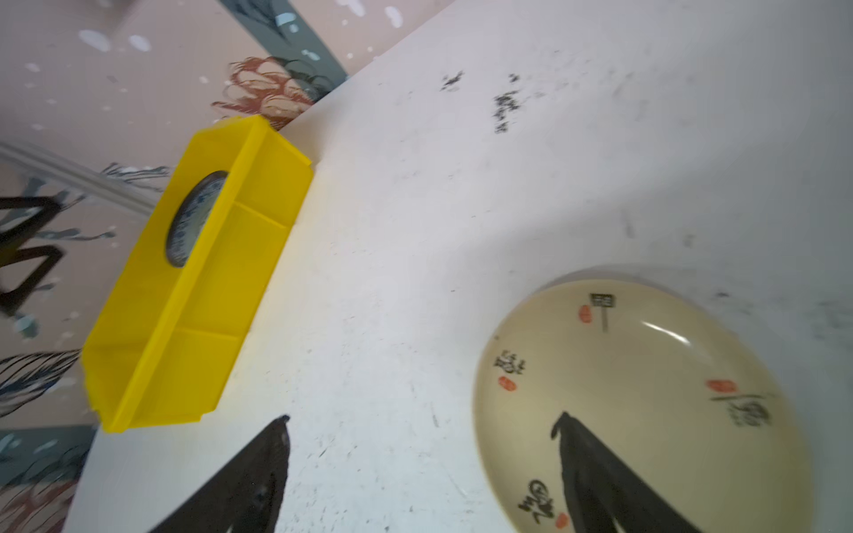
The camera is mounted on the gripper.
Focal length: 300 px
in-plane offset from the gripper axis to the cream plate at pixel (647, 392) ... 12.6 centimetres right, then 5.0 centimetres down
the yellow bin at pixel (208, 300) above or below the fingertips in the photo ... above
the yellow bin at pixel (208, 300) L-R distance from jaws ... 25.8 centimetres left
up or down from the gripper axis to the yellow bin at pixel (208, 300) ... down
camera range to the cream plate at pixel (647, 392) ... 17.1 centimetres
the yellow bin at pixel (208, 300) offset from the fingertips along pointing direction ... 23.2 centimetres
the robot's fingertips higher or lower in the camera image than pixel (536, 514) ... higher
